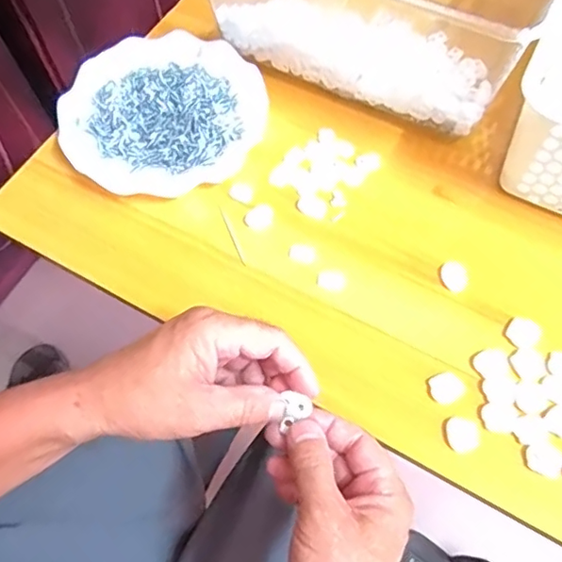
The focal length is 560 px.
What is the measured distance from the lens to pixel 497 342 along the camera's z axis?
1.361 ft

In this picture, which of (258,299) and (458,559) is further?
(458,559)

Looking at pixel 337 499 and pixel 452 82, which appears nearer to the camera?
pixel 337 499

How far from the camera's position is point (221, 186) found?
0.48m

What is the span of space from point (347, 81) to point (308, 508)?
361 millimetres

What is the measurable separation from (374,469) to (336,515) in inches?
1.69

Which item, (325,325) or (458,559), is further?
(458,559)

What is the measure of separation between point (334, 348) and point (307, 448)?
10.9 centimetres

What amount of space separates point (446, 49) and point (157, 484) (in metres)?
0.49

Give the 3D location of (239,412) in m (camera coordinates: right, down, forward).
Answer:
(-0.024, 0.077, 0.325)

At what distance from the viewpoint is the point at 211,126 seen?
0.49 m

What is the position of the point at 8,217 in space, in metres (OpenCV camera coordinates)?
(-0.237, -0.055, 0.482)

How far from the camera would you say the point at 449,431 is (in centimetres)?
38.9

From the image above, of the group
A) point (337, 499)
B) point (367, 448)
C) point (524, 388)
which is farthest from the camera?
point (524, 388)

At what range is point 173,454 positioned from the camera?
0.49 m

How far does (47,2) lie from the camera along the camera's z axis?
77.9 cm

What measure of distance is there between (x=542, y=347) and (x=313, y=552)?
23.3cm

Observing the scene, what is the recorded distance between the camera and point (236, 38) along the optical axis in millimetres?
528

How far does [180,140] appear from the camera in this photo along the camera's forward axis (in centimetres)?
49.1

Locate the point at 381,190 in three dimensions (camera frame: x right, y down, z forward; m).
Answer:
(0.087, -0.078, 0.482)

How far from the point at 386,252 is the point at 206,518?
0.28 metres

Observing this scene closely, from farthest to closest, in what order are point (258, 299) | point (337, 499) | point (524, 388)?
point (258, 299), point (524, 388), point (337, 499)

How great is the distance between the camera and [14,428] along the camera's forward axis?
30.6 cm
